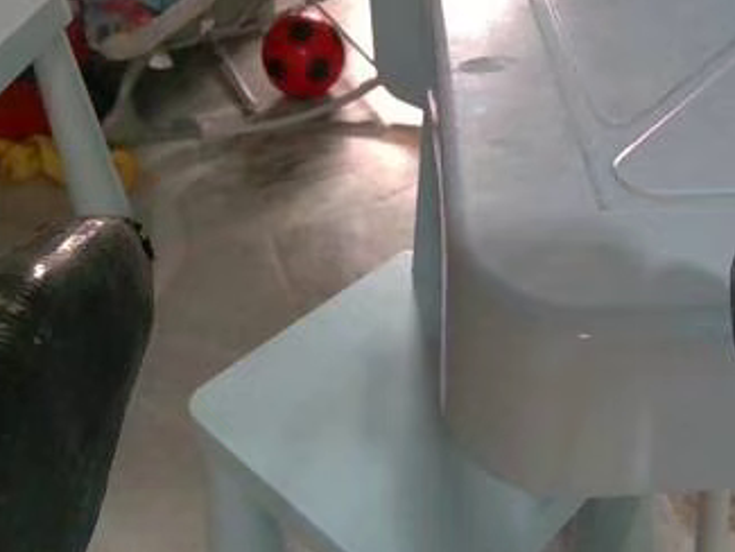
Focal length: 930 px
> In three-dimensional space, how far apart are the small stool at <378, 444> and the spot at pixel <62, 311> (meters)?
0.64
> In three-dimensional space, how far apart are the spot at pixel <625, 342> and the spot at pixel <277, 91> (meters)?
1.43
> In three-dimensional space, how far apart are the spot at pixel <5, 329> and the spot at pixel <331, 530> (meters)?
0.59
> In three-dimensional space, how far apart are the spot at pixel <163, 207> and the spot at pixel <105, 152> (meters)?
0.24
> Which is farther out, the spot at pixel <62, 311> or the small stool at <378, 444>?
small stool at <378, 444>
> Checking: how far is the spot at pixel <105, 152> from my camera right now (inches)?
43
